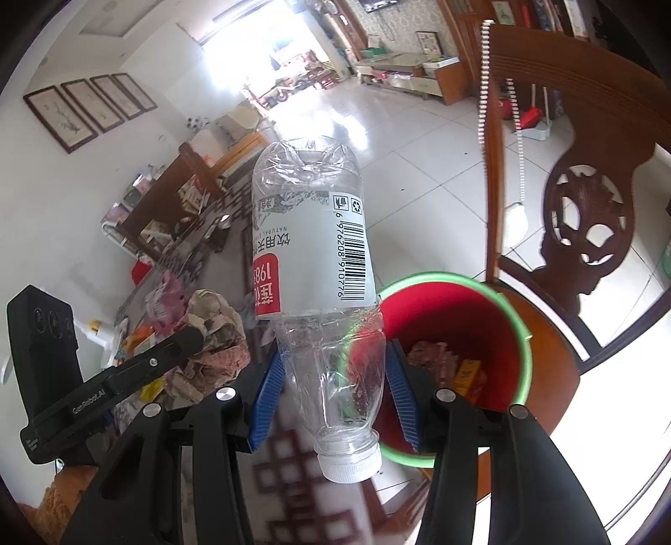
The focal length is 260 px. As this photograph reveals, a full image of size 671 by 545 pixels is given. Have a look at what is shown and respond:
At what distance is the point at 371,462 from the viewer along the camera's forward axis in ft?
0.325

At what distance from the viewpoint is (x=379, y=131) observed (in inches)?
76.33

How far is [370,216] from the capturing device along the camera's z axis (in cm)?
142.8

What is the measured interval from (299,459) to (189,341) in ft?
0.529

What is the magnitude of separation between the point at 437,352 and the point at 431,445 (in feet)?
1.352

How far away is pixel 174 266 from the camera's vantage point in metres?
0.625

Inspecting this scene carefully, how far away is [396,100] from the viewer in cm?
217.3

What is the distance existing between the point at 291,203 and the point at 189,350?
11.9cm

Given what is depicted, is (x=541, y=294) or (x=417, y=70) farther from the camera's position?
(x=417, y=70)

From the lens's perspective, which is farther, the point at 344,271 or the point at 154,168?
the point at 154,168

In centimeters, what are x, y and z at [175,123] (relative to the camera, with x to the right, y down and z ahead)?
(-199.6, -198.9, 228.8)

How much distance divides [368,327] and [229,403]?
0.060 metres

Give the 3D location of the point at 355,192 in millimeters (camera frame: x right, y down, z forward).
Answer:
(8, -40, 111)

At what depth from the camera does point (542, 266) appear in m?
0.362

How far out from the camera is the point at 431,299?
35.4 centimetres

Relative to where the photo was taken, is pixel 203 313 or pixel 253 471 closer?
pixel 203 313

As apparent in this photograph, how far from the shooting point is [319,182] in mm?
106

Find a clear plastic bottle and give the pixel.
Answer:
[310,260]
